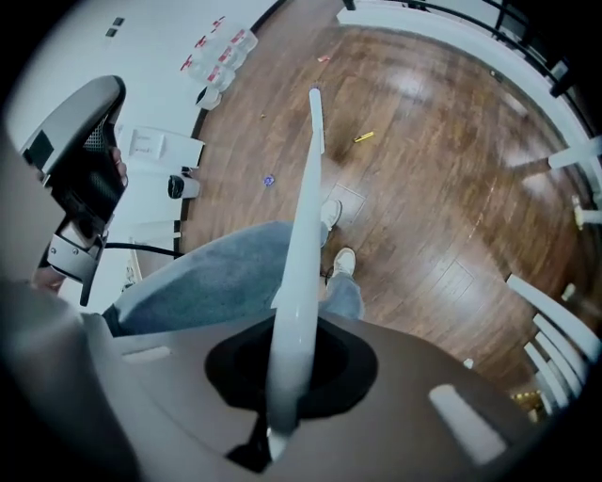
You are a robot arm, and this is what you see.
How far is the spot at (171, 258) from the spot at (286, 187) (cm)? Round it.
237cm

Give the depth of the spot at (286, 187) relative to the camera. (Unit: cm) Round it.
81cm

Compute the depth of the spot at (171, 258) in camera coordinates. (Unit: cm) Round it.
188cm

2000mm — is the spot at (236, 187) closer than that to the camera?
Yes

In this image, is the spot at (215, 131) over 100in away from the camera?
No

